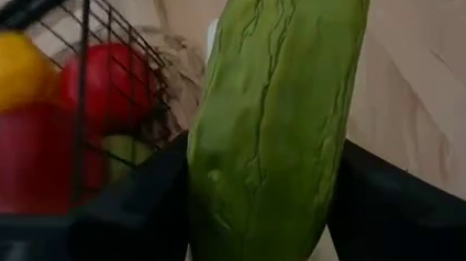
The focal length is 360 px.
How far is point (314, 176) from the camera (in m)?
0.080
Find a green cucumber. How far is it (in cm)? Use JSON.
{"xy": [286, 75], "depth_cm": 7.9}
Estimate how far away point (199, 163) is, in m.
0.082
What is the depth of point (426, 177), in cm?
22.8
